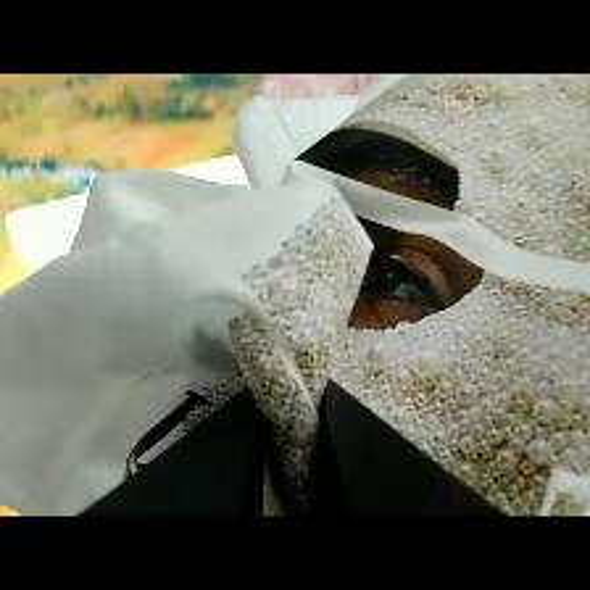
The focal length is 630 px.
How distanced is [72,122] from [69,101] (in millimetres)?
19

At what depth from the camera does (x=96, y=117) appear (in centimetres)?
51.4

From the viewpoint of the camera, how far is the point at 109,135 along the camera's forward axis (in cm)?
51.4

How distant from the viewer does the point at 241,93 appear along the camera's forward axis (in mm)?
560

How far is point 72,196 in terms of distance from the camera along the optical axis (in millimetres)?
493

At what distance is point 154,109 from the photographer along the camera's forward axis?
53.2cm

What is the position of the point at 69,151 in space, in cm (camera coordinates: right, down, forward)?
(-16.2, -12.2, 50.0)

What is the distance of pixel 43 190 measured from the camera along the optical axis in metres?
0.49

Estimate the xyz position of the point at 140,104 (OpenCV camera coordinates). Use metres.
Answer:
(-0.113, -0.168, 0.529)

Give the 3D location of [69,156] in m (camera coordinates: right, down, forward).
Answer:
(-0.162, -0.117, 0.499)

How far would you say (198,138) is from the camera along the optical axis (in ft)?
1.76

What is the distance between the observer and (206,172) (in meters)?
0.53

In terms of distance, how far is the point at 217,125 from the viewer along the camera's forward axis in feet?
1.79
